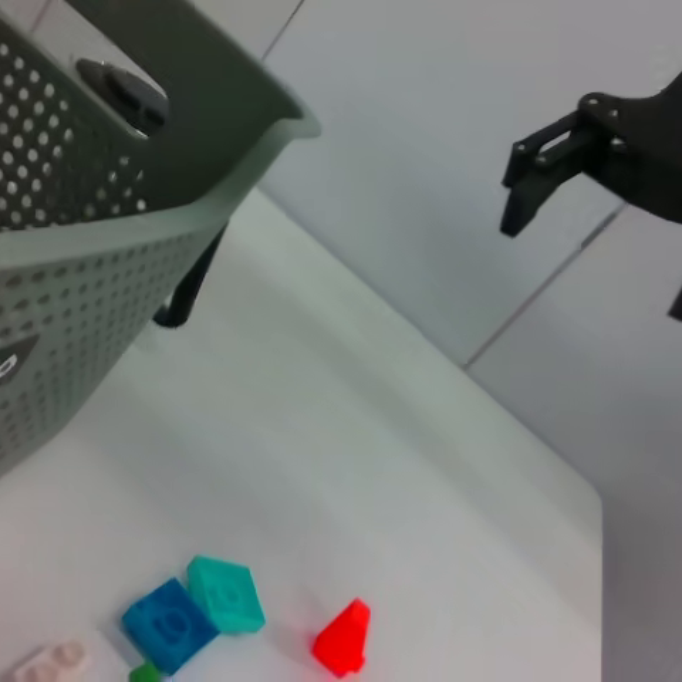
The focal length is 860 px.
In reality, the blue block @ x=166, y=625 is 32 mm wide.
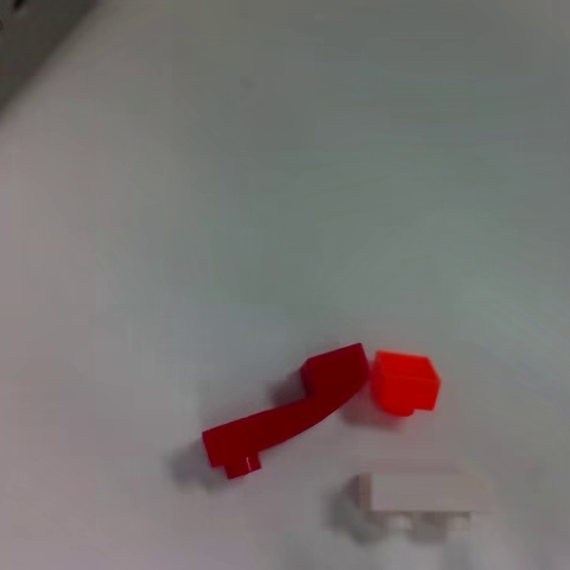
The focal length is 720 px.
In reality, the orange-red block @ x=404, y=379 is 18 mm wide.
